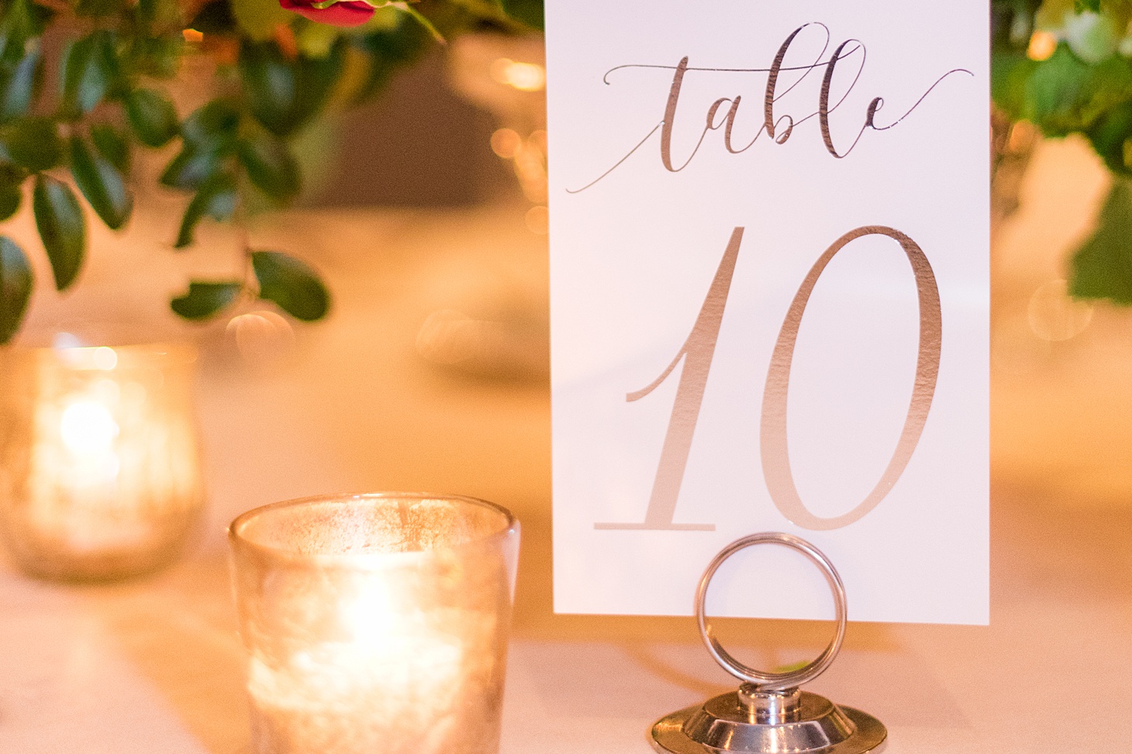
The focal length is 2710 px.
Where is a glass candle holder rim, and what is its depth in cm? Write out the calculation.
Position in the image: (366, 556)
Edge pixels: (229, 534), (518, 522)
Size in pixels = sqrt((518 - 229)^2 + (534 - 522)^2) = 289 px
Physical size: about 6.1 cm
Depth = focal length * physical size / size in pixels = 2710 * 6.1 / 289 = 57.2 cm
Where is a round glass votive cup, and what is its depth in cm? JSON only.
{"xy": [375, 656], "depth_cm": 56.2}
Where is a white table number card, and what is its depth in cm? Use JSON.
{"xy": [770, 286], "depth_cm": 62.0}
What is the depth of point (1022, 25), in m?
0.671
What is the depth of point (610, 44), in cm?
62.3
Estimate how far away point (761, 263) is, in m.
0.620
